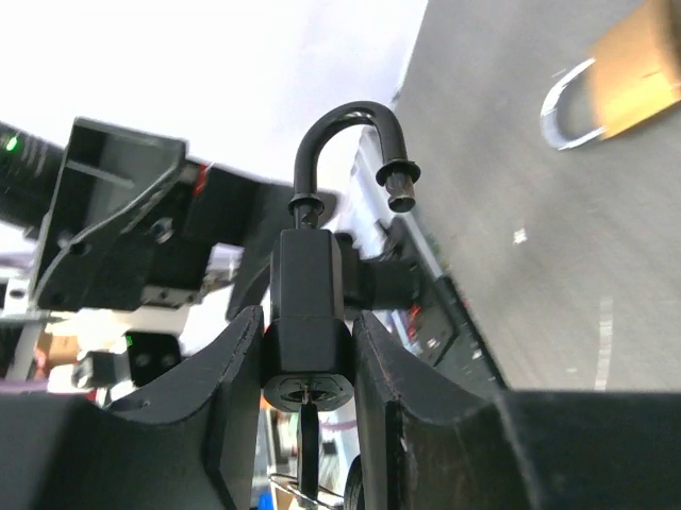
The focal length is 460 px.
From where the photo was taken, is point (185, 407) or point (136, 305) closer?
point (185, 407)

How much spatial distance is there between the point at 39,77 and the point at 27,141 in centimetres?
41.2

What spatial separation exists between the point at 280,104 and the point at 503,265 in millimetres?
441

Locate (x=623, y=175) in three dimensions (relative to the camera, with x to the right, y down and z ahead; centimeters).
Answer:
(17.8, -5.0, 29.8)

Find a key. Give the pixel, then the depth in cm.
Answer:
(308, 431), 12.6 cm

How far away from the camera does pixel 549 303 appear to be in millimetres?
356

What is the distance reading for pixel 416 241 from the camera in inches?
22.40

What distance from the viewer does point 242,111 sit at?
69.1cm

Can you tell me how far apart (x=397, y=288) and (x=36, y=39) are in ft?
1.799

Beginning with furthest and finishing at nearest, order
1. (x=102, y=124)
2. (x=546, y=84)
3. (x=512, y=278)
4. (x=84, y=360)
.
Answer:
(x=512, y=278) → (x=546, y=84) → (x=84, y=360) → (x=102, y=124)

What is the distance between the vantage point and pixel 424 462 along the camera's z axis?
0.060 m

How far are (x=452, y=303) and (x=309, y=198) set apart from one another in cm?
35.9

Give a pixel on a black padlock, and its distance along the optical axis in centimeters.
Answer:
(308, 287), 13.7 centimeters

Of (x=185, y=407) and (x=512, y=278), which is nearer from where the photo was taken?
(x=185, y=407)

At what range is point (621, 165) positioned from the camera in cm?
29.8

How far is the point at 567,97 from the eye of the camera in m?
0.343

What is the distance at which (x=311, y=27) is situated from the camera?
634mm

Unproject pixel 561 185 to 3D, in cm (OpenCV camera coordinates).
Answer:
(16.2, -5.1, 34.7)

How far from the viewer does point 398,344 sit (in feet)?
0.345
